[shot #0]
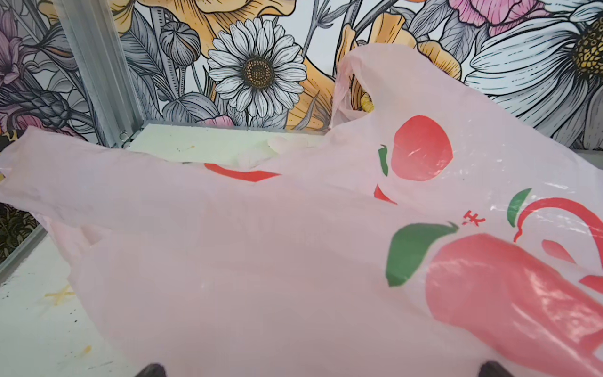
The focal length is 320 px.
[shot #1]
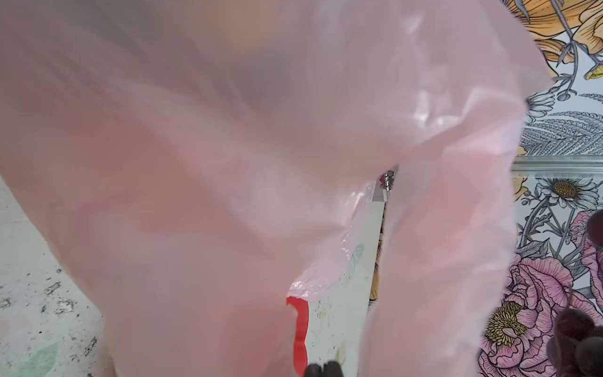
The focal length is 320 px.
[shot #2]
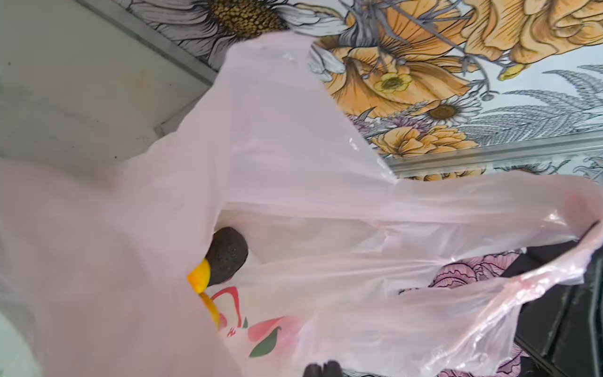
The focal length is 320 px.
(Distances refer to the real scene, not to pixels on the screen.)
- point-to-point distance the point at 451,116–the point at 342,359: 550 mm.
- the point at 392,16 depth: 417 mm.
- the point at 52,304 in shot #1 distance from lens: 229 mm.
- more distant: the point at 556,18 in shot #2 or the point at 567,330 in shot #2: The point at 556,18 in shot #2.
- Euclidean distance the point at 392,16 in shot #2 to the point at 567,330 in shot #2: 389 mm.
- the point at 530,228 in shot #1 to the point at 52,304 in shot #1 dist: 897 mm.
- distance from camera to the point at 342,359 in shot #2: 221 mm.
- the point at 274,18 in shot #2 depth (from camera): 444 mm.
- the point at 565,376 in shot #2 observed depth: 153 mm.
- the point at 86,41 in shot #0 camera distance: 401 mm.
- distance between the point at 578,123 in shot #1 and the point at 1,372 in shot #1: 916 mm.
